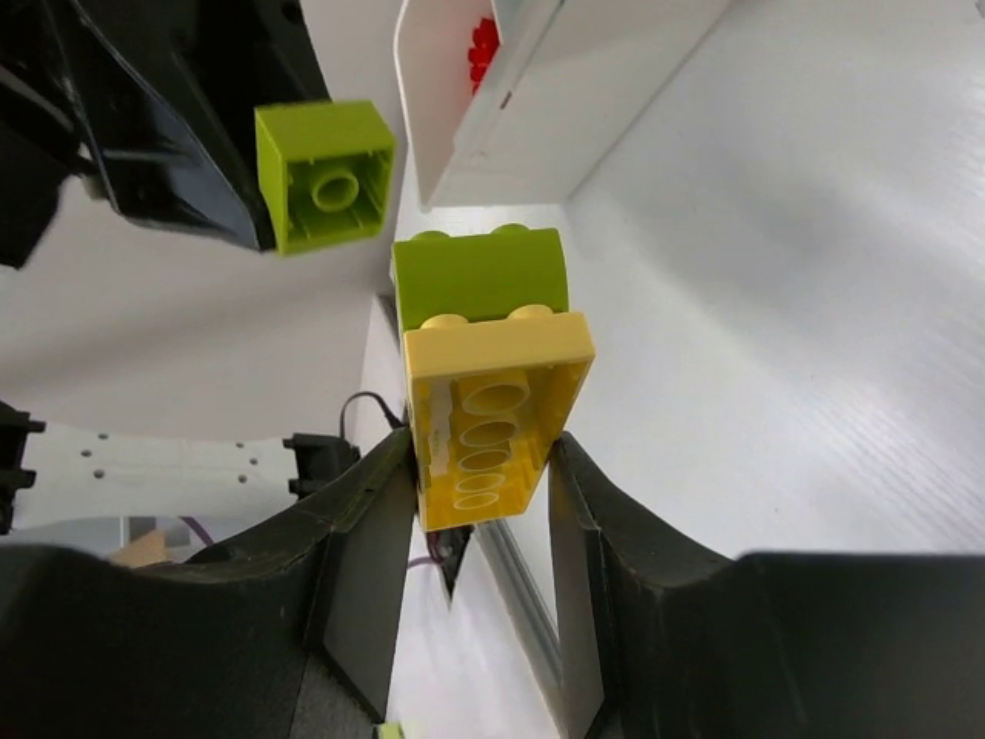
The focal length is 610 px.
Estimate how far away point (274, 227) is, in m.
0.17
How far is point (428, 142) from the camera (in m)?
0.38
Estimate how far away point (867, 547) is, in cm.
21.2
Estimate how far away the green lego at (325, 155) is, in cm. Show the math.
Real span ≈ 3.6 cm
Edge pixels: (322, 102), (332, 243)
Apparent span = √((332 − 322)² + (243 − 102)²) = 141 px
Depth = focal length × real span ÷ apparent span = 610 × 3.6 ÷ 141 = 15.6 cm
